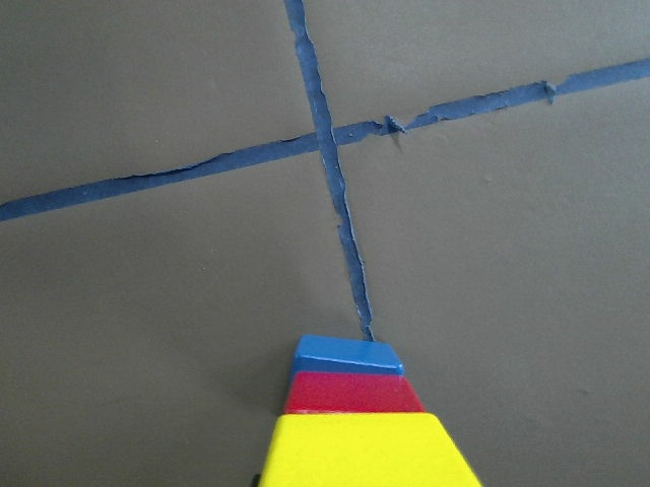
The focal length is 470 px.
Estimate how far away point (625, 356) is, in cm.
25.7
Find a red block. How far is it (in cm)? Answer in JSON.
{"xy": [317, 393], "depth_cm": 17.3}
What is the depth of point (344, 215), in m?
0.258
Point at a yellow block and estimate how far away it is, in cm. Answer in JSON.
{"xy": [378, 448], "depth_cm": 12.8}
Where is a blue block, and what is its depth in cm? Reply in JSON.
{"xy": [319, 354], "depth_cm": 21.1}
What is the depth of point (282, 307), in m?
0.257
